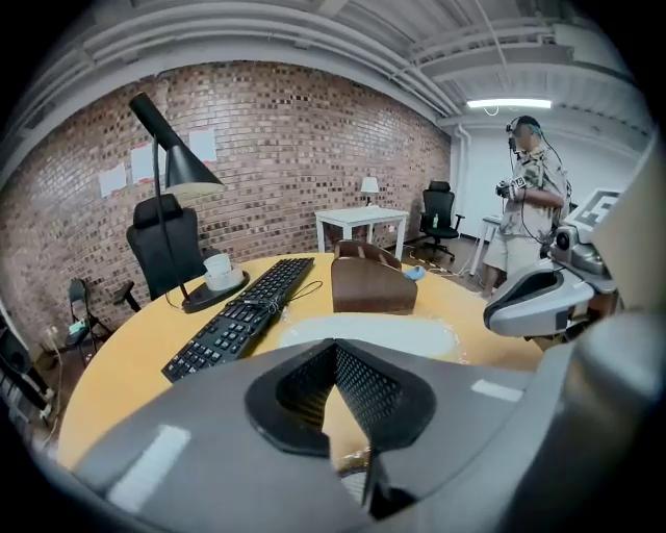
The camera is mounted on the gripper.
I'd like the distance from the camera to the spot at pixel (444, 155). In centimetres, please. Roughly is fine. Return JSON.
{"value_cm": 259}
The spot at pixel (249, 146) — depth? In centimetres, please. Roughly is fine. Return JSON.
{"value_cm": 108}
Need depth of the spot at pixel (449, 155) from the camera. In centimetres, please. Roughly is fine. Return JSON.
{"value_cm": 268}
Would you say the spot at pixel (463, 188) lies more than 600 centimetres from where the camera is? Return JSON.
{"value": false}
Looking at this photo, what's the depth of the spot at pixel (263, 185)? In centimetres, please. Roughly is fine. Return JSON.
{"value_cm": 128}
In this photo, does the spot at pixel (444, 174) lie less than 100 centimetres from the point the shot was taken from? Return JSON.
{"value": false}
